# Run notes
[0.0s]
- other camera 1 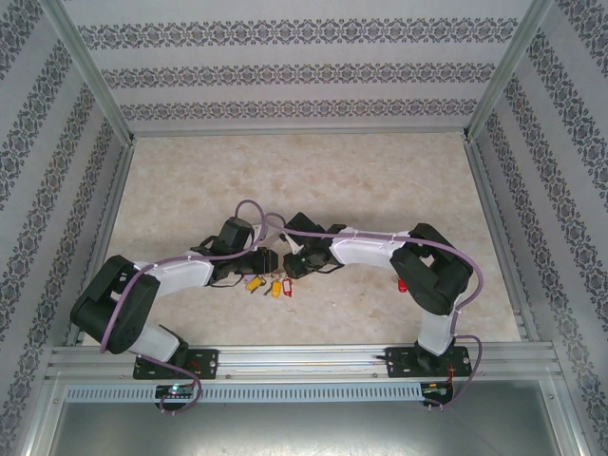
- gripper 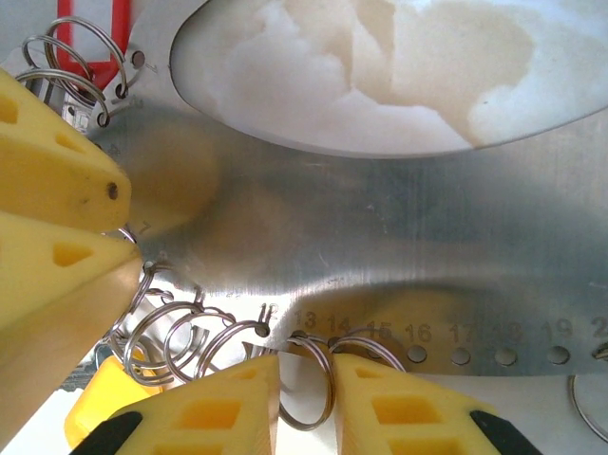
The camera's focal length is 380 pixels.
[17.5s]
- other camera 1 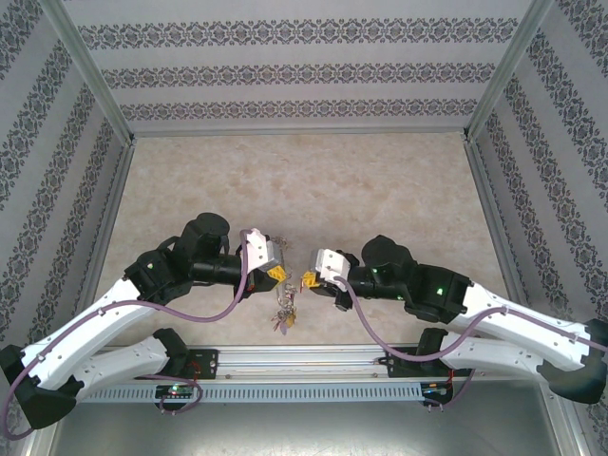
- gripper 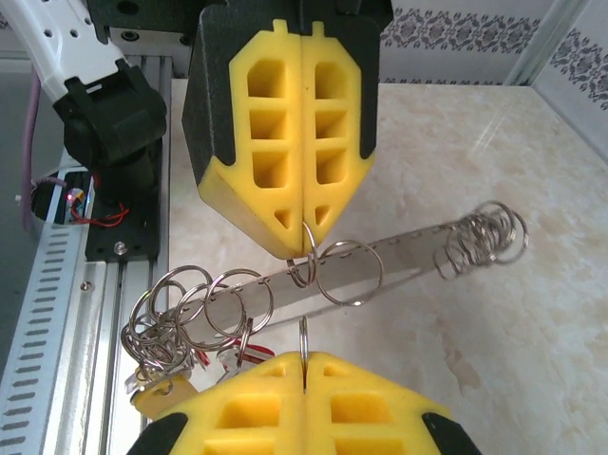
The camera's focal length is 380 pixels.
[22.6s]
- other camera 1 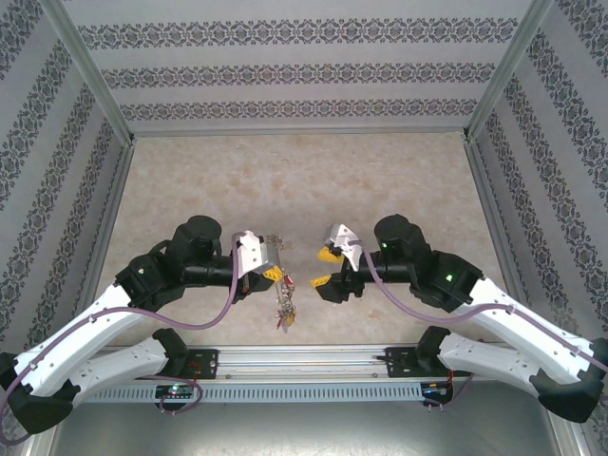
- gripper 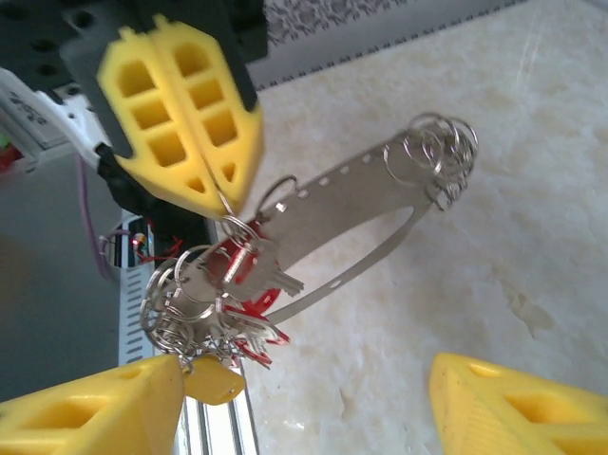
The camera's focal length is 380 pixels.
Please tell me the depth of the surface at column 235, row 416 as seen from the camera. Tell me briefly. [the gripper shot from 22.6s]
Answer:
Approximately 34.0cm.
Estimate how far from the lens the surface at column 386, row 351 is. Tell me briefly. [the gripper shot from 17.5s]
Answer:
About 36.8cm from the camera.
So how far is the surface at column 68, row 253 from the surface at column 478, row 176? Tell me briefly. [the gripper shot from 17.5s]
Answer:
approx 54.6cm
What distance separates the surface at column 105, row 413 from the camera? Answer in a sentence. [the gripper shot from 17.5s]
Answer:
I'd say 30.0cm.
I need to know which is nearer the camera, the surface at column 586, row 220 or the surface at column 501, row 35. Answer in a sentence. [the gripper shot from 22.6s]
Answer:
The surface at column 586, row 220 is nearer the lens.
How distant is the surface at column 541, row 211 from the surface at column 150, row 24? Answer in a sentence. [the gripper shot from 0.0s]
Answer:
They're about 10.8cm apart.
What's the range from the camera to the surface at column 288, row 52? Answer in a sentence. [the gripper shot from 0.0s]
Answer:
The depth is 9.1cm.
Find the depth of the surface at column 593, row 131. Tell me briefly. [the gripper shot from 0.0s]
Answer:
Approximately 7.6cm.
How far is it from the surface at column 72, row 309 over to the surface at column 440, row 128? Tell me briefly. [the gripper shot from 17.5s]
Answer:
Straight line: 57.8cm.
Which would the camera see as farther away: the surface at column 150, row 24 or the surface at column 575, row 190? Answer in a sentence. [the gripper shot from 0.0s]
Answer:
The surface at column 150, row 24 is farther.
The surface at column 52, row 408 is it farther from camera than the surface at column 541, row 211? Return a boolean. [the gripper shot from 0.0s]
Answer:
True
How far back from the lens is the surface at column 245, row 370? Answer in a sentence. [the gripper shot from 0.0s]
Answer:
I'd estimate 8.1cm.
